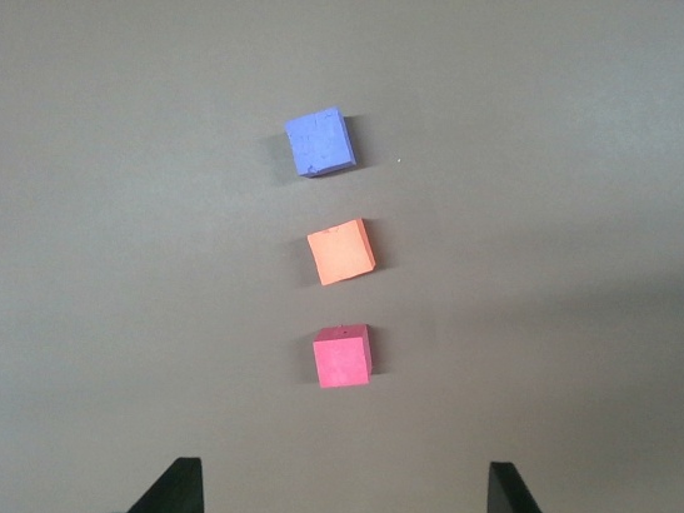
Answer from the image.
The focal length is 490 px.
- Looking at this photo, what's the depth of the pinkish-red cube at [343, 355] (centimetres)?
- 57.8 cm
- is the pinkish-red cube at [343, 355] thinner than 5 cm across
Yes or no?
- no
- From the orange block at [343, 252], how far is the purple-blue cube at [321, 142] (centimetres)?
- 12.4 cm
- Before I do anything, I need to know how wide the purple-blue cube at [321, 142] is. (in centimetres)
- 6.6 cm
